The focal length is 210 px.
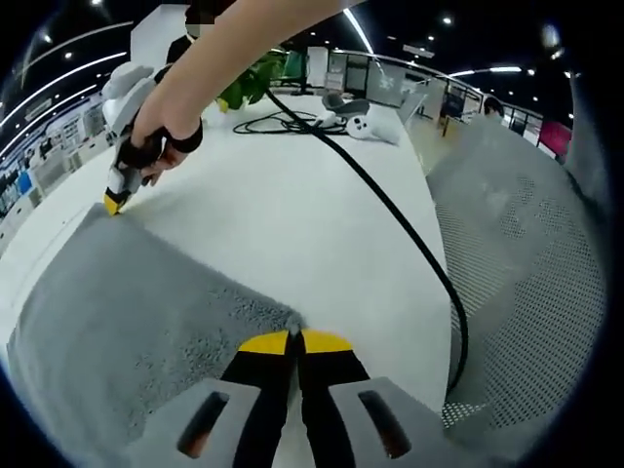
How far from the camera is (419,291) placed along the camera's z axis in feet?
0.503

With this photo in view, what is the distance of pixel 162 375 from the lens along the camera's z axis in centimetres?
8.7

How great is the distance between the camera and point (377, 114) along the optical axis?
2.713ft

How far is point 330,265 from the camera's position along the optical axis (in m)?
0.172

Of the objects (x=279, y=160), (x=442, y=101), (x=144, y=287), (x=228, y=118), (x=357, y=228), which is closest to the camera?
(x=144, y=287)

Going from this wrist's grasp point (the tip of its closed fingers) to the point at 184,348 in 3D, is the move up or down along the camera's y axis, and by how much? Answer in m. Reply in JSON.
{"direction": "down", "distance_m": 0.024}

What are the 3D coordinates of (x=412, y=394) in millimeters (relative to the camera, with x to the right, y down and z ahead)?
(72, 105, 92)

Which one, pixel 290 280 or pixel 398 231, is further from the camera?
pixel 398 231

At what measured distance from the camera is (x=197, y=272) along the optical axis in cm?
15.3

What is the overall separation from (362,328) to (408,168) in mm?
328

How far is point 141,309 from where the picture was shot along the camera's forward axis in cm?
12.0

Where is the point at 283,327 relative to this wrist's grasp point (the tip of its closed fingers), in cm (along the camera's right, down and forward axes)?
(-1.1, 0.9, 0.1)

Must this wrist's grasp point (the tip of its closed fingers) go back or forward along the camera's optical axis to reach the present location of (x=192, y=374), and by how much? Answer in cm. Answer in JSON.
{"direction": "back", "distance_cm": 3.1}

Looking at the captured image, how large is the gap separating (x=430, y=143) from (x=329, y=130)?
436.0 centimetres

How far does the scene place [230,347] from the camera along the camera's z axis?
0.364ft

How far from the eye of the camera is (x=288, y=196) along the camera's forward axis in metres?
0.245

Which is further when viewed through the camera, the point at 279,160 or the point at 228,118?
the point at 228,118

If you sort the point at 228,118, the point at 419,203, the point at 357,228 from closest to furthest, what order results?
the point at 357,228 → the point at 419,203 → the point at 228,118

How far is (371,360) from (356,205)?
0.570 feet

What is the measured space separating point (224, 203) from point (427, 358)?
254 millimetres

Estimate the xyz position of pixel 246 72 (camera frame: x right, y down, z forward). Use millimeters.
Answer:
(-152, -433, 405)

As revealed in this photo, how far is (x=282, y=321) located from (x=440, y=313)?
129 mm

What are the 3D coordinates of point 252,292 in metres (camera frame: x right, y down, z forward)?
(-0.038, 0.042, 0.147)

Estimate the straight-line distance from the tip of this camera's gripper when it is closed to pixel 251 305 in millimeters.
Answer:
36

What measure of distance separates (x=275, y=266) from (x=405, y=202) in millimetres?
194

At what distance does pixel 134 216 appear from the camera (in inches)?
8.25

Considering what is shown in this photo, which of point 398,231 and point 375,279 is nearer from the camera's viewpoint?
point 375,279
